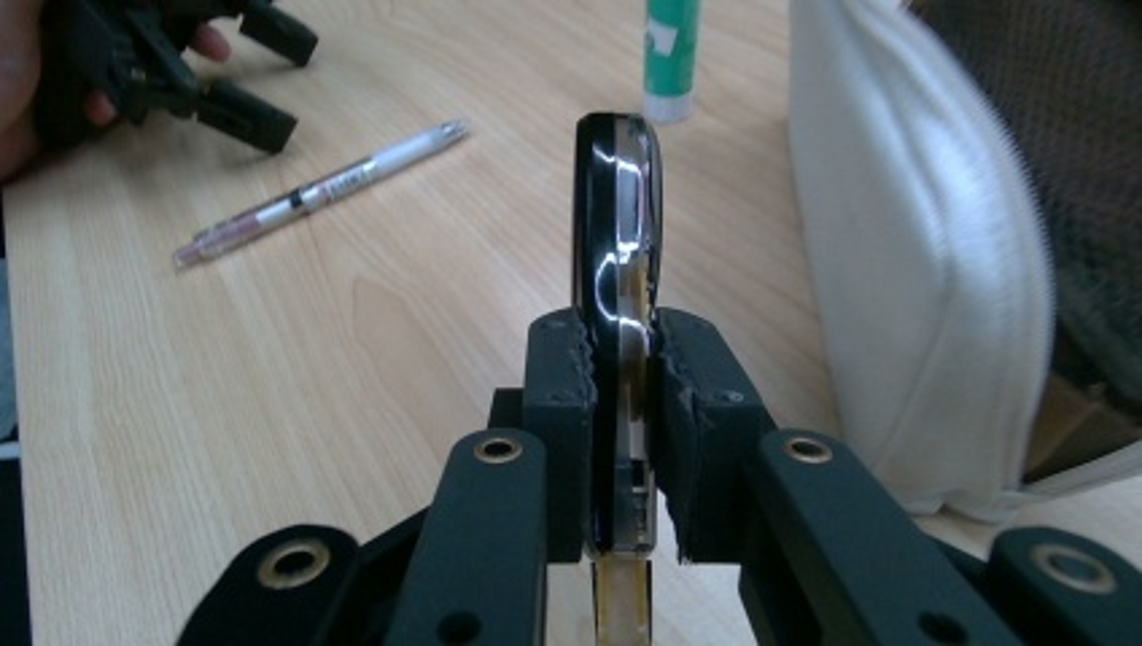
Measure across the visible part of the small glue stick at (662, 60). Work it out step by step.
True size ~ 2.3 cm
Edges: (644, 59), (692, 62)
Size in the image = sqrt((692 - 644)**2 + (62 - 59)**2) = 48 px
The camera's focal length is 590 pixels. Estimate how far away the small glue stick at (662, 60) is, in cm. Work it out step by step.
Distance = focal length * true size / size in the image = 590 * 2.3 / 48 = 28.3 cm
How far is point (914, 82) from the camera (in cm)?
11.9
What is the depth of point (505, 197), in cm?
26.8
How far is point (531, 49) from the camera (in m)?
0.359
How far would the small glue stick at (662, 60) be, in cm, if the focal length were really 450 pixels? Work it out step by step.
Distance = focal length * true size / size in the image = 450 * 2.3 / 48 = 21.6 cm
